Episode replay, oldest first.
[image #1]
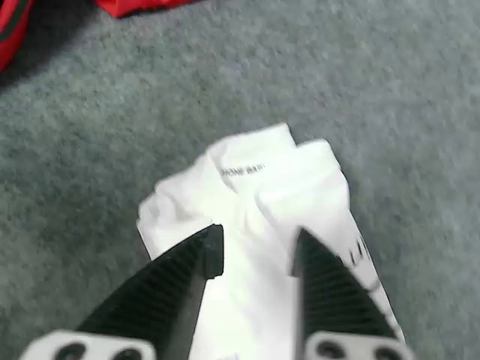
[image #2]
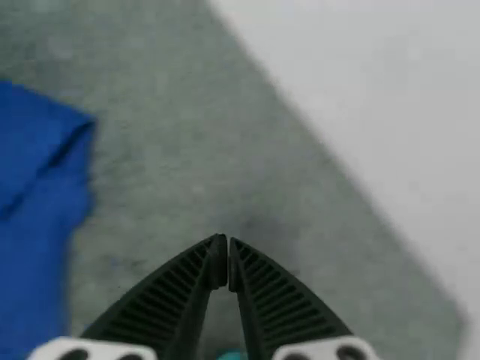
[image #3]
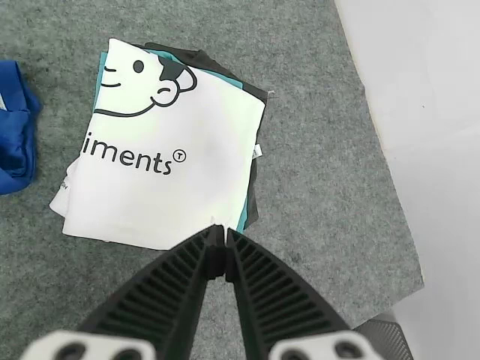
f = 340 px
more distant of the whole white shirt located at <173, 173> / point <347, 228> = point <347, 228>
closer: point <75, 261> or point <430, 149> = point <75, 261>
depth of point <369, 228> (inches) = 18
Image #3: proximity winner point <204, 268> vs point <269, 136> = point <204, 268>
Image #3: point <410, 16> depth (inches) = 16
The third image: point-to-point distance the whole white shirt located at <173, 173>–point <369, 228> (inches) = 11
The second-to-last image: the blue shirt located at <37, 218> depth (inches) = 9
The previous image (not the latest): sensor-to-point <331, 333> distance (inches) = 3
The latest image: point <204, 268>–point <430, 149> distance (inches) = 16
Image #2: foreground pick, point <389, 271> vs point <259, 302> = point <259, 302>
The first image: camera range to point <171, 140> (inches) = 8
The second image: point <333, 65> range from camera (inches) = 14
